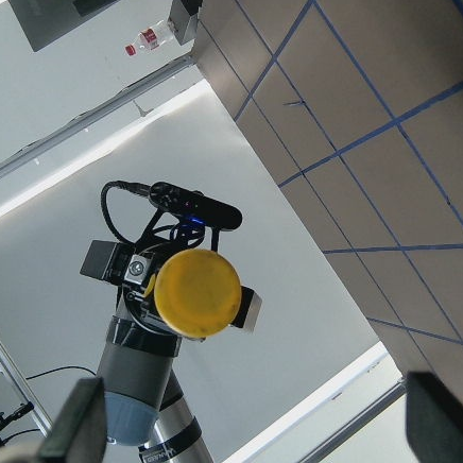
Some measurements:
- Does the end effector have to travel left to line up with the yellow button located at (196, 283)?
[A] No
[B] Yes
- [B] Yes
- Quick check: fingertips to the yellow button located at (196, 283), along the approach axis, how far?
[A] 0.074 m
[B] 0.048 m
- [A] 0.074 m
